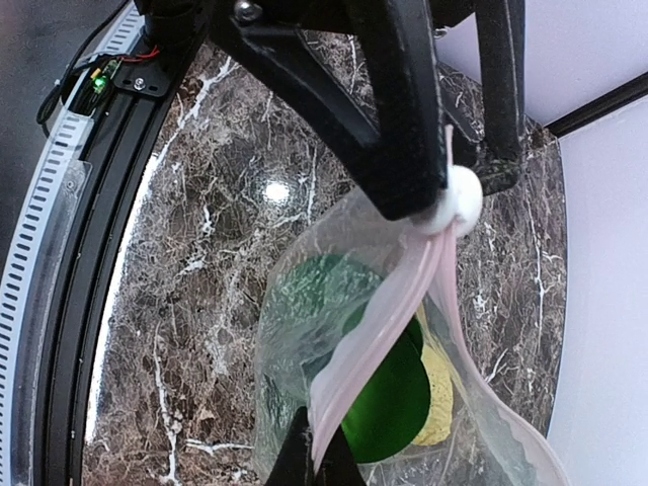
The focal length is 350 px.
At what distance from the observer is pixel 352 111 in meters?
0.072

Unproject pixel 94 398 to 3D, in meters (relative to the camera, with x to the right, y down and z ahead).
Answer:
(-0.222, 0.156, 0.278)

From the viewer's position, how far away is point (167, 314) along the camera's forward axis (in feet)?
1.051

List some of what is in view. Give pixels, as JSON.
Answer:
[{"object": "pinkish zipper", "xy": [390, 314]}, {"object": "yellow lemon", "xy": [437, 400]}]

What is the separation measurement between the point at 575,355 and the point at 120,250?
0.731m

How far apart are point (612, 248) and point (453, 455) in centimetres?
46.2

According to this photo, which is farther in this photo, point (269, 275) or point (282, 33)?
point (269, 275)

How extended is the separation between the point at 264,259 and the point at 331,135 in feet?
0.975

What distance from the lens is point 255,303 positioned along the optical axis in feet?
1.153

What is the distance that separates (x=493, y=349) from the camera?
445 millimetres

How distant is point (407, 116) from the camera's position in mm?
62

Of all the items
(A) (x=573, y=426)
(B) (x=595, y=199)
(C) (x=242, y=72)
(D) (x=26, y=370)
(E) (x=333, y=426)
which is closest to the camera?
(E) (x=333, y=426)

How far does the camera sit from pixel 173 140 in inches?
13.82

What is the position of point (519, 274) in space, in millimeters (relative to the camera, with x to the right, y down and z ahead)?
(328, 50, 487)

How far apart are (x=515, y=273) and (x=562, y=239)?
0.178 metres

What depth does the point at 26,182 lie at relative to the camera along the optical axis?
11.24 inches

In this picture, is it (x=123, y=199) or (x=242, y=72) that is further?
(x=242, y=72)

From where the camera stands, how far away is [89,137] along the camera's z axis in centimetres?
31.7
